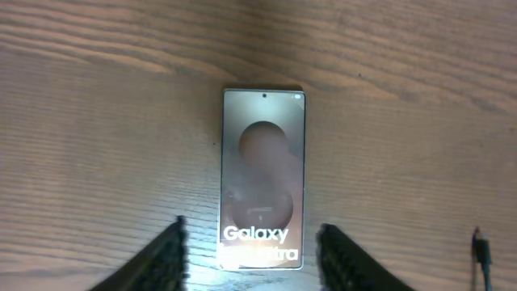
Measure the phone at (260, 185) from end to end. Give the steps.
Real size ~ 16.1 cm
Opposite edges: (259, 268), (263, 89)
Size in the image = sqrt((263 - 259)**2 + (268 - 89)**2) = 179 px
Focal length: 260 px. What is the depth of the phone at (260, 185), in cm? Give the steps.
Depth = focal length * real size / size in the image = 260 * 16.1 / 179 = 23.4 cm
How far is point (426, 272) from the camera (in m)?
0.259
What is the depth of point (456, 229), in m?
0.263
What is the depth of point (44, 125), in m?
0.230
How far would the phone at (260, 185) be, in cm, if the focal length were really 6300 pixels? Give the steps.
Depth = focal length * real size / size in the image = 6300 * 16.1 / 179 = 566.6 cm
